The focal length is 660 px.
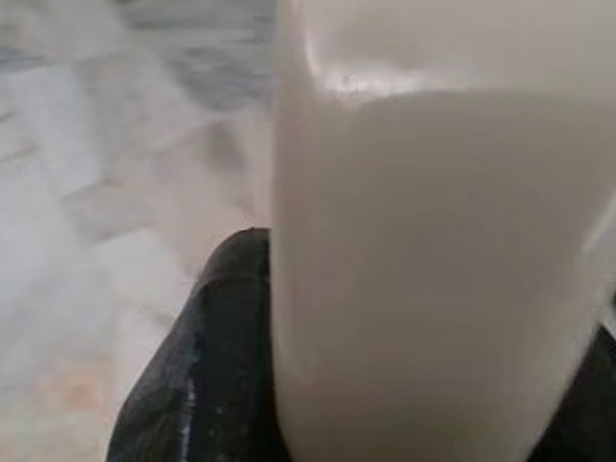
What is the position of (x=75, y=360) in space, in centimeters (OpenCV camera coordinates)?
(-31.3, 17.4, 86.1)

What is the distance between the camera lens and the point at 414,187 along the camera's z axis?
65 millimetres

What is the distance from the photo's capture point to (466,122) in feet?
0.205

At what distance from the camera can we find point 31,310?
2.948 ft

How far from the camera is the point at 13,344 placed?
86.2 centimetres

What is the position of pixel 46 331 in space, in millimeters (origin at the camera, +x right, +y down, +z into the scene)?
(-362, 139, 882)

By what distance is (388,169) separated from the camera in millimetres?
65

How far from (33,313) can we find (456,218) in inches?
36.52

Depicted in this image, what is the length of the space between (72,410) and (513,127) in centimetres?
85.6

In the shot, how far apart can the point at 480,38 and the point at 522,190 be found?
0.015 meters

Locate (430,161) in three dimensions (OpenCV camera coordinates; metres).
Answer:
(0.012, -0.007, 0.064)

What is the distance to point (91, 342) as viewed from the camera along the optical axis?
2.894 ft

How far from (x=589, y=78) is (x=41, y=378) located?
2.911 feet

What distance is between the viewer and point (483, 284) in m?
0.070

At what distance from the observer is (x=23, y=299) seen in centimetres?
90.8

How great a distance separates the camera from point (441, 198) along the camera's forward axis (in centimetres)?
6.6
